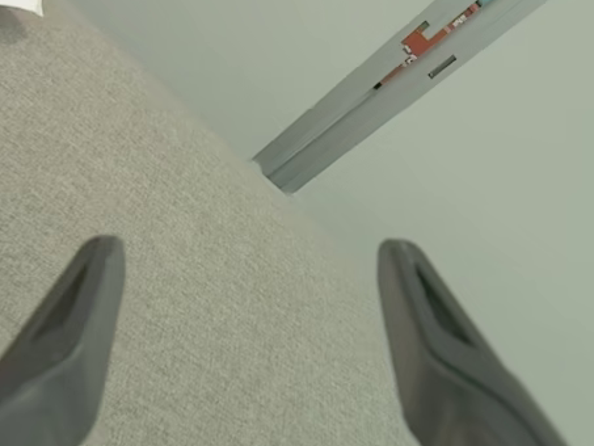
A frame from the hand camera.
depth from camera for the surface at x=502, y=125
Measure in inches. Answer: The depth is 30.9 inches.
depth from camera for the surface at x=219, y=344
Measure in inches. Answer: The depth is 12.1 inches.
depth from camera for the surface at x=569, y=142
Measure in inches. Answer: The depth is 31.4 inches.
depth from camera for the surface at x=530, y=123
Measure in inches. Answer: The depth is 30.8 inches.
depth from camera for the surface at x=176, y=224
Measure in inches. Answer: The depth is 13.4 inches.
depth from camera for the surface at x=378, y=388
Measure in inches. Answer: The depth is 15.9 inches.
